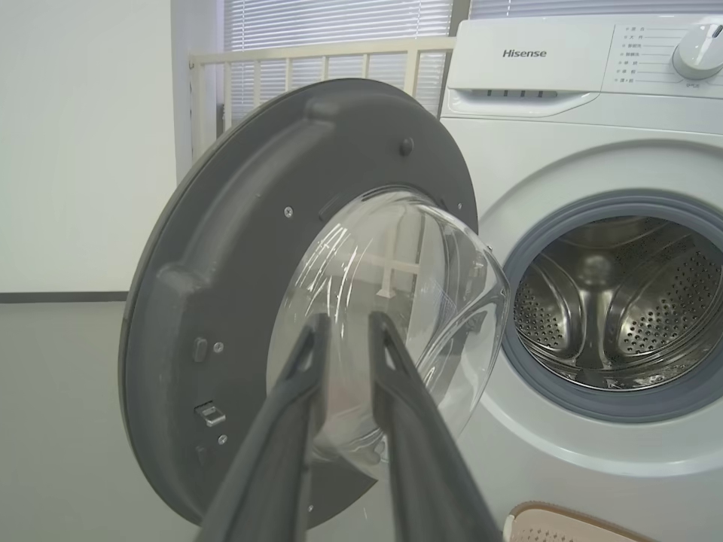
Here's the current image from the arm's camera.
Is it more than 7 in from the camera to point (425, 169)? yes
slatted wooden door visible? no
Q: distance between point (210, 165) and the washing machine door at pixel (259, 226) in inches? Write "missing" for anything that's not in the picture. 1.9
